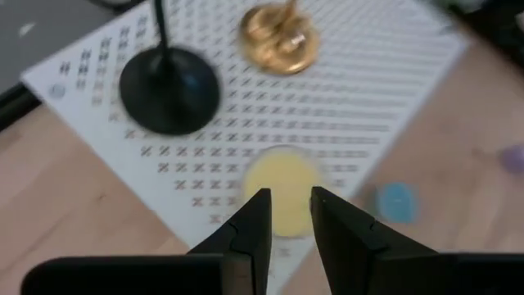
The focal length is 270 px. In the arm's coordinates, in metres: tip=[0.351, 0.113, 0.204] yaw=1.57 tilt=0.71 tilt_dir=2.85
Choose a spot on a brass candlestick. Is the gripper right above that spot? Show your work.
Brass candlestick: pixel (279, 36)
Where the gripper would land: (253, 213)
Error right in the image ≈ 0.015 m
Error up in the image ≈ 0.131 m
Image right, in the arm's axes = (cos(yaw), sin(yaw)) = (cos(1.57), sin(1.57)) = (0.001, 1.000)
Image up, in the arm's axes = (-sin(yaw), cos(yaw)) = (-1.000, 0.001)
Move = error right × image right + error up × image up = 0.015 × (0.001, 1.000) + 0.131 × (-1.000, 0.001) = (-0.131, 0.015) m
Goal = tip + move = (0.351, 0.113) + (-0.131, 0.015) = (0.220, 0.128) m
Distance to move = √((-0.131)² + 0.015²) = 0.132 m
Lined up (within 0.02 m)? 0.132 ≥ 0.02, so no
